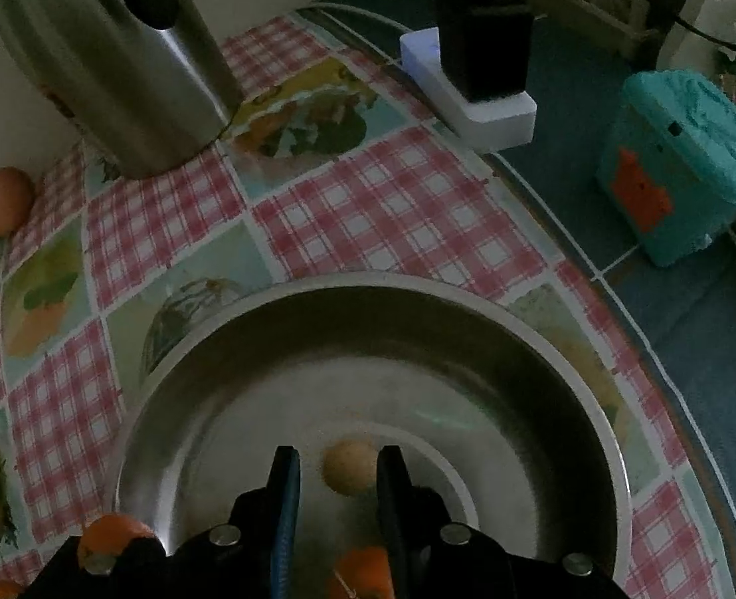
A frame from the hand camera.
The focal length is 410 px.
Question: Need to know how much deeper point (586, 171) is than point (509, 432).
Answer: 5.6 cm

Question: Need to know how much deeper point (673, 255) is than point (456, 538).
Answer: 10.5 cm

Question: Need to know how much deeper point (77, 138) is than point (274, 394).
Answer: 14.4 cm

